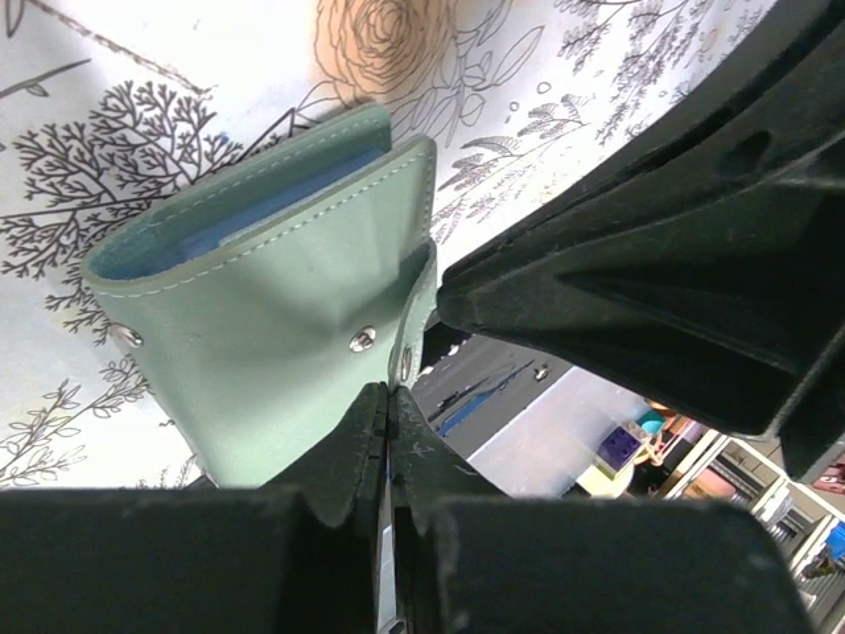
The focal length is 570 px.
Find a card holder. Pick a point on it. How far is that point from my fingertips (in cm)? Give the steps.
Where the fingertips would meet: at (385, 394), depth ≈ 14.9 cm
Card holder: at (264, 283), depth ≈ 11.7 cm
Forward = object depth - fingertip depth = 11.7 - 14.9 = -3.2 cm
Right of the fingertips ≈ -2.4 cm
Down from the fingertips ≈ -2.7 cm
Total distance = √(forward² + right² + down²) = √((-3.2)² + (-2.4)² + (-2.7)²) = 4.8 cm
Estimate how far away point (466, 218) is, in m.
0.19
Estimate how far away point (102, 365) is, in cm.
12.5
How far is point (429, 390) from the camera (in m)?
0.25
